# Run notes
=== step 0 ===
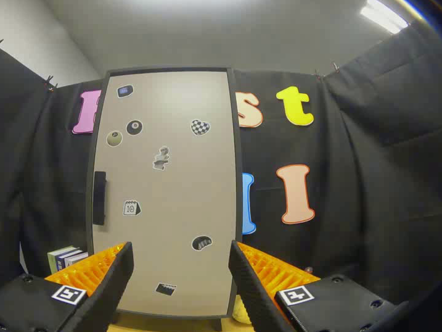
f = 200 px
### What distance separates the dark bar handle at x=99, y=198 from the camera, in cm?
42.5 cm

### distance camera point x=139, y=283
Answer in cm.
42.0 cm

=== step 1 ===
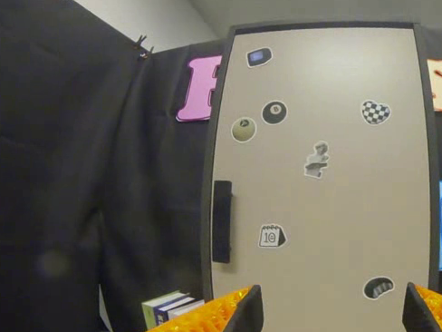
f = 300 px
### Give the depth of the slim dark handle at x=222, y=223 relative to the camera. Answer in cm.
49.0 cm

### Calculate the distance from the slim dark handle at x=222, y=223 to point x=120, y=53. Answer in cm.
133.2 cm

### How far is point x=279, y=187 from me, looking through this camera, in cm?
47.2 cm

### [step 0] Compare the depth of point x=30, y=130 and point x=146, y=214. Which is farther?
point x=30, y=130

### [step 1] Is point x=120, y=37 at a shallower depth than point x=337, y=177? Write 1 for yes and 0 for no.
0

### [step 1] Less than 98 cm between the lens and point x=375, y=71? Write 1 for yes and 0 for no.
1

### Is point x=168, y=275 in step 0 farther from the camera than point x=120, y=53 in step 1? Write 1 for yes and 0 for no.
0

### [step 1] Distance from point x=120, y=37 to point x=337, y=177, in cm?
148.3 cm

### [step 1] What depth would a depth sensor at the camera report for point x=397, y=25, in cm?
42.9 cm

